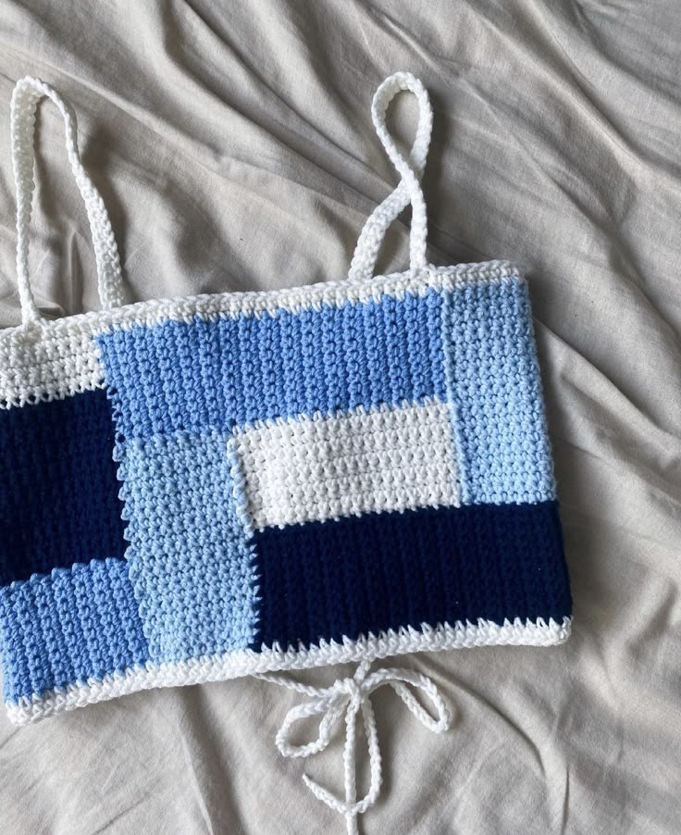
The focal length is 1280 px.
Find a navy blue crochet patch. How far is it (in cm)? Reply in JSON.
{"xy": [409, 571], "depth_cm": 76.4}
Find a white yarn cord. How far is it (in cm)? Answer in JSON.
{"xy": [84, 185], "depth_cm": 78.3}
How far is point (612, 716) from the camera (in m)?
0.791
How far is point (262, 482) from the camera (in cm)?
76.7
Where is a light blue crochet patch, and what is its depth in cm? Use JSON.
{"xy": [275, 365], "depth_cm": 76.6}
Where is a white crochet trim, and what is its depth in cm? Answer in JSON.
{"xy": [288, 659], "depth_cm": 76.2}
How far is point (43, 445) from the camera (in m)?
0.761
